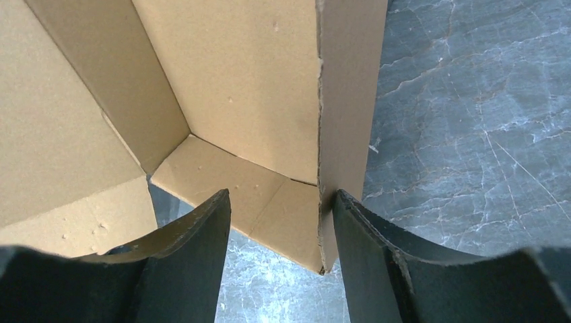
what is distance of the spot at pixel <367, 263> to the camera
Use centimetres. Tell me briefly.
8.8 cm or so.
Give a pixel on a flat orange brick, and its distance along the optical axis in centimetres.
I can't find the flat orange brick in this picture.
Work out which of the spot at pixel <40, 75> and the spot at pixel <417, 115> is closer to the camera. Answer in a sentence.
The spot at pixel <40, 75> is nearer.
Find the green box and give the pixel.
This image doesn't seem to have a green box in it.
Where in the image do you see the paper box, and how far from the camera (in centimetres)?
<343, 101>, 11.6 cm
